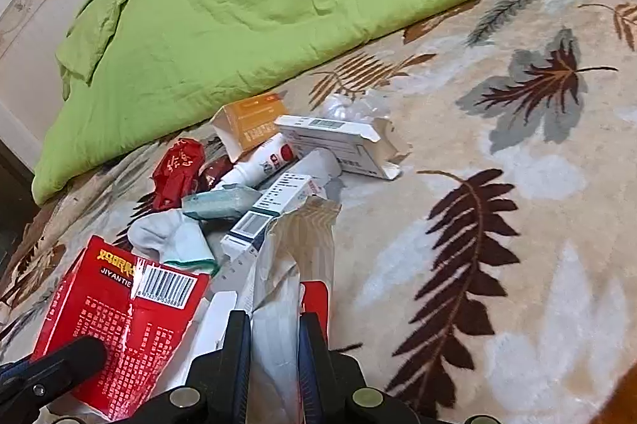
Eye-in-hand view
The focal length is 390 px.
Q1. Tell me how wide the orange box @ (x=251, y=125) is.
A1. 4.7 centimeters.

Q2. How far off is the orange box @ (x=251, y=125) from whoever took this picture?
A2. 36.0 centimeters.

